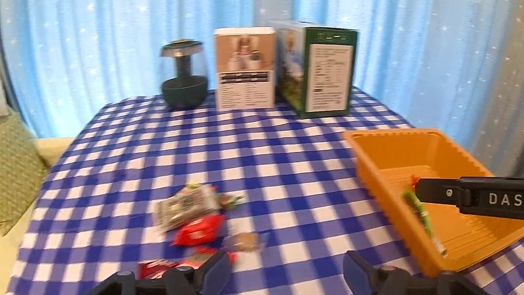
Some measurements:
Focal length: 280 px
[request] Depth of the green box from the viewer? Roughly is fine.
[reply] Looks like 20 inches.
[request] I'm about to grab the small red wrapper near (199, 232). How wide is it? Roughly is fine.
[reply] Somewhere near 1 inch.
